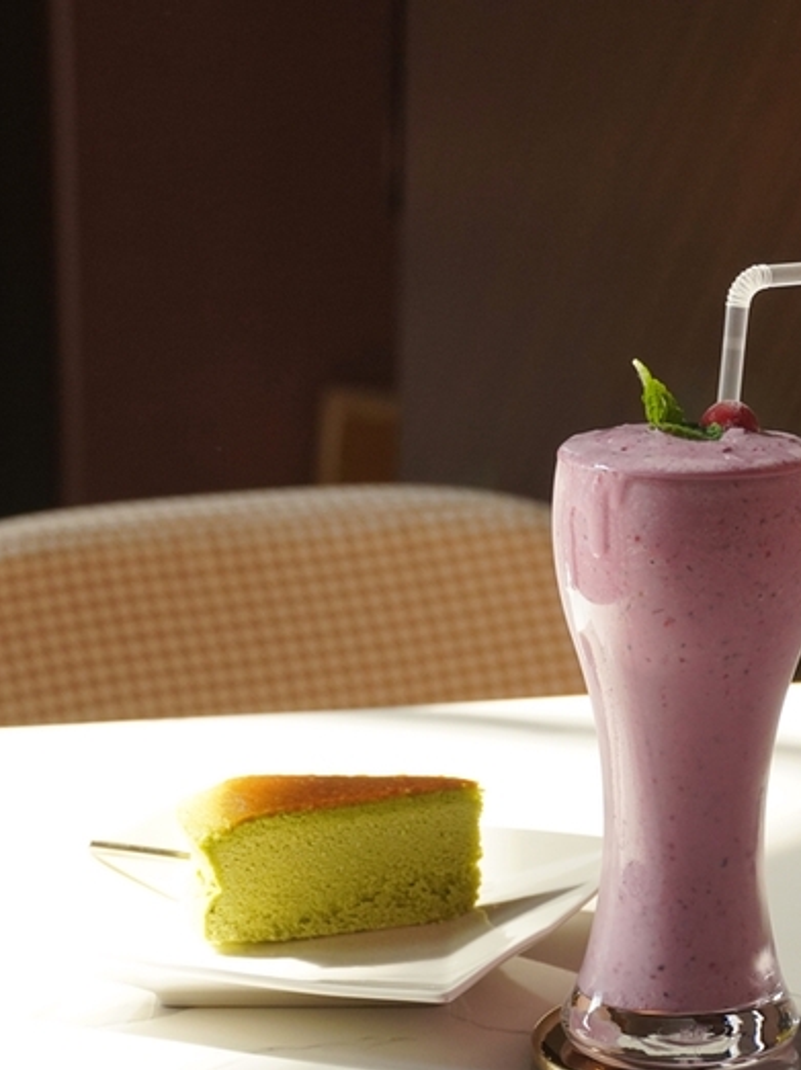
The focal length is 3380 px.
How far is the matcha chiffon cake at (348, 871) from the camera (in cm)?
112.4
